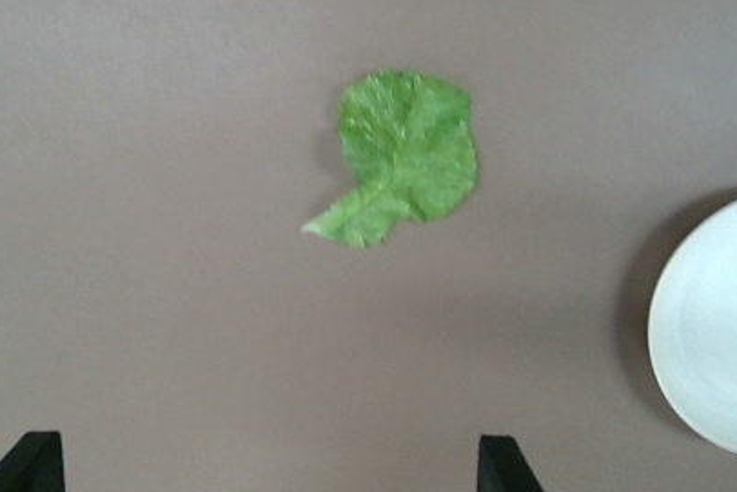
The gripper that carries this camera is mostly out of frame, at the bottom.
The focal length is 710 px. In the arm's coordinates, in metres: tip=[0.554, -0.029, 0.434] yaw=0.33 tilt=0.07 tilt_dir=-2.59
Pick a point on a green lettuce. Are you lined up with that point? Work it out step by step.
Green lettuce: at (403, 120)
Going straight down, the gripper lands at: (338, 229)
Error right in the image ≈ 0.055 m
Error up in the image ≈ 0.090 m
Image right, in the arm's axes = (cos(yaw), sin(yaw)) = (cos(0.33), sin(0.33)) = (0.946, 0.324)
Image up, in the arm's axes = (-sin(yaw), cos(yaw)) = (-0.324, 0.946)
Move = error right · image right + error up · image up = 0.055 · (0.946, 0.324) + 0.090 · (-0.324, 0.946) = (0.023, 0.103) m
New position = tip + move = (0.554, -0.029) + (0.023, 0.103) = (0.577, 0.074) m
Distance to move = √(0.023² + 0.103²) = 0.106 m
Lined up (within 0.02 m)? 0.106 ≥ 0.02, so no
